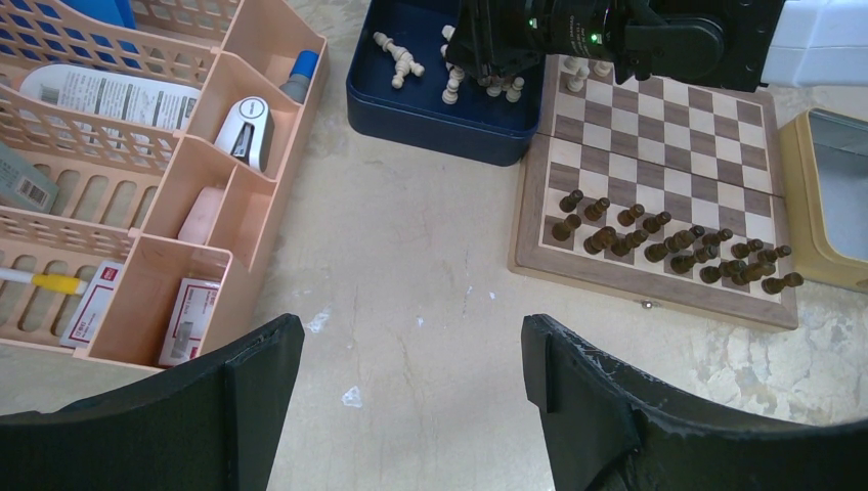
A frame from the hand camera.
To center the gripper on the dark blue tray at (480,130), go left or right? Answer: Right.
